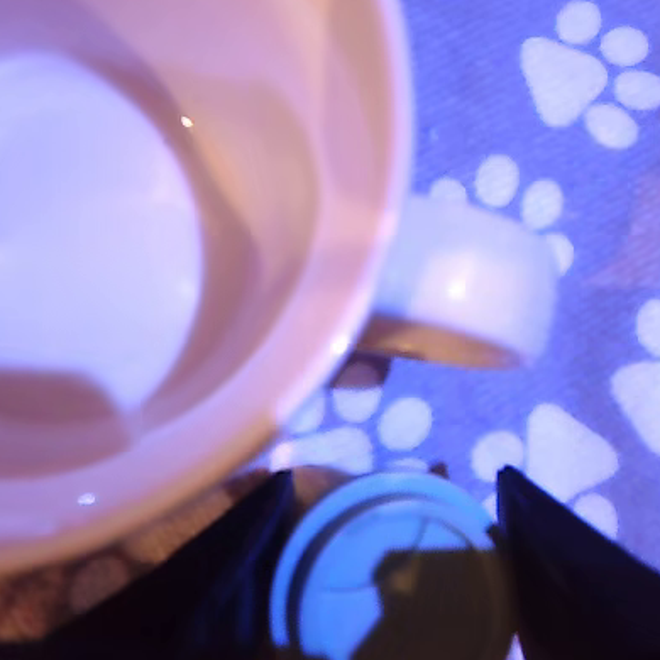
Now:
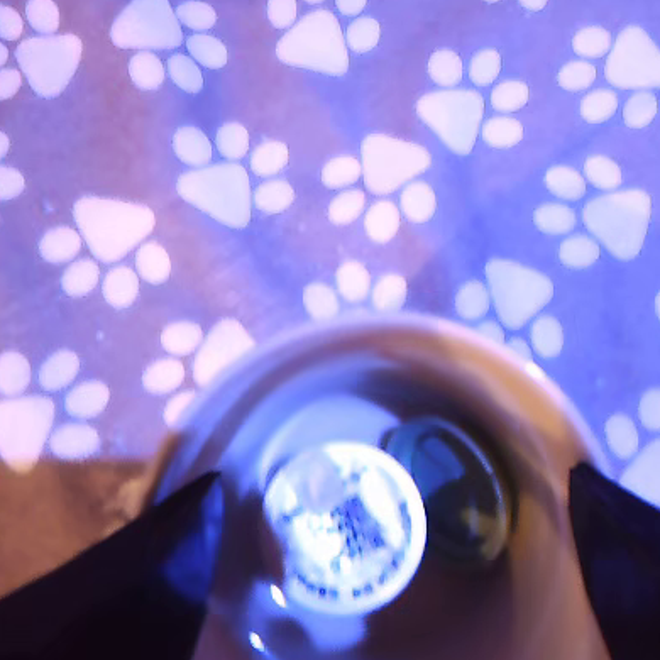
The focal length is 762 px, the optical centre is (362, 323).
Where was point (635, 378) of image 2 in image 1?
[480, 136]
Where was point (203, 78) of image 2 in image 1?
out of view
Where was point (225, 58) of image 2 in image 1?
out of view
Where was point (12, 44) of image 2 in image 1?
out of view
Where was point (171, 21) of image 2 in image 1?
out of view
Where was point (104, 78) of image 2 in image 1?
out of view
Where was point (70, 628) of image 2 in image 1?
on the gripper
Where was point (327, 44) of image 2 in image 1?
out of view
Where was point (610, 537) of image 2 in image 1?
on the gripper
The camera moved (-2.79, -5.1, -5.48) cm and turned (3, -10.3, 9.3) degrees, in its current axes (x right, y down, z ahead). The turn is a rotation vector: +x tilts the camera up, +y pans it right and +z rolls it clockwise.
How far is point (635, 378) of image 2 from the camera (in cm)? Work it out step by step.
In image 1: (480, 136)
Lens distortion: small
Without the rotation = (480, 136) rotated by (-3, 10.3, -9.3) degrees = (593, 143)
Shift in y = 143 - 378 = -235 px
Pixels from centre = 143 - 323 = -180 px
Depth = (focal length × move down - pixels from centre × move ahead) / shift = (762 × (-5.1) - (-180) × (-5.48)) / (-235) = (-3886.2 - 986.4) / (-235) = -4872.6 / (-235) = 20.7 cm
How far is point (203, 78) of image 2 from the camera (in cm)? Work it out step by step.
In image 1: out of view, so can't triangulate
Estimated depth ≈ 21.8 cm
